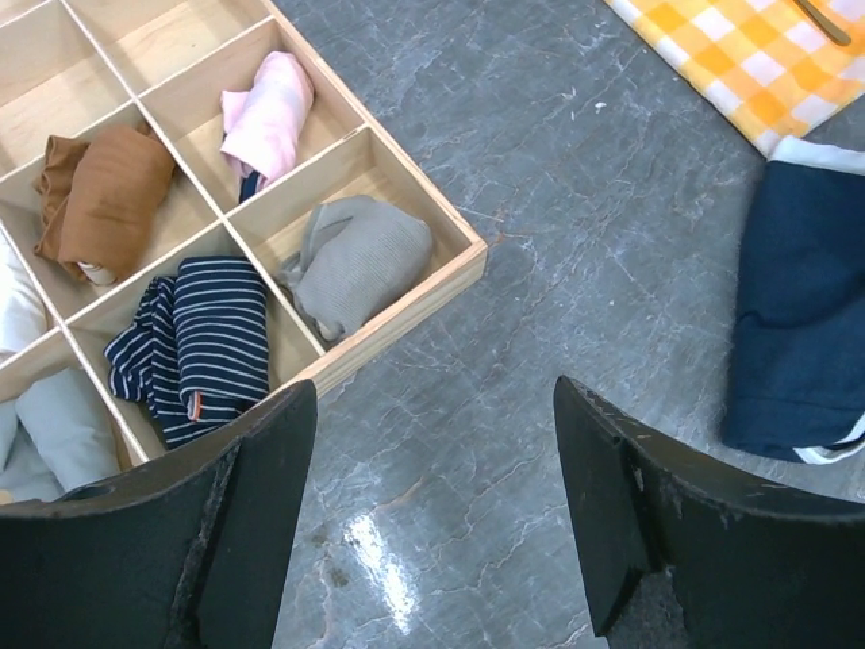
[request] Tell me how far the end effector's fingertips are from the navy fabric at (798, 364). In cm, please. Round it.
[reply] Approximately 28 cm.
